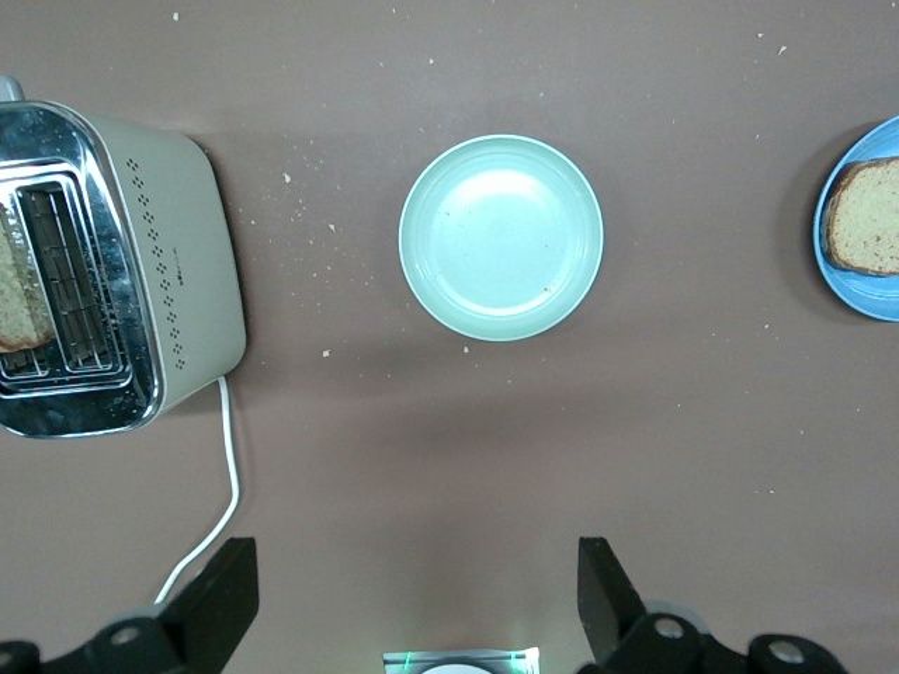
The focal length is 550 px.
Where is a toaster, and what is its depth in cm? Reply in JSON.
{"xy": [114, 223], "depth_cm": 38.5}
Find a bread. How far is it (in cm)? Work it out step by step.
Position in the image: (863, 204)
Opposite edges: (861, 162), (861, 271)
Apparent size = 271 - 162 = 109 px
Actual size ≈ 10.2 cm
Depth = focal length * actual size / apparent size = 550 * 10.2 / 109 = 51.5 cm
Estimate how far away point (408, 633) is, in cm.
67.4
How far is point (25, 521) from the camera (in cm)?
65.8
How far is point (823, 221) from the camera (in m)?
0.52
